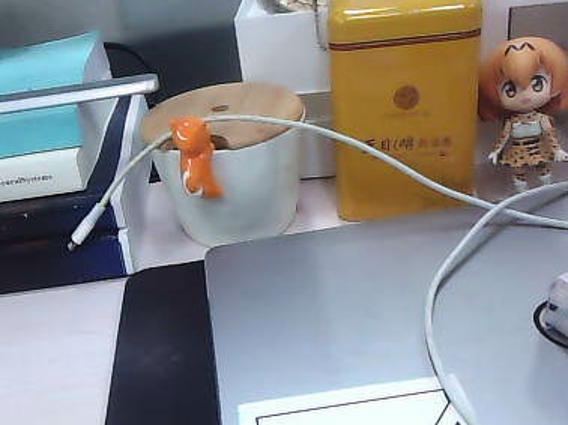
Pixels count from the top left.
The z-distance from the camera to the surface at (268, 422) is 10.9 in.
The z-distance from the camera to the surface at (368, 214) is 17.5 in.
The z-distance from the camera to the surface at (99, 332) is 14.9 in.
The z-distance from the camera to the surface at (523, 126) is 17.1 in.
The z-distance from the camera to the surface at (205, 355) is 13.7 in.
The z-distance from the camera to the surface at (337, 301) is 13.6 in.
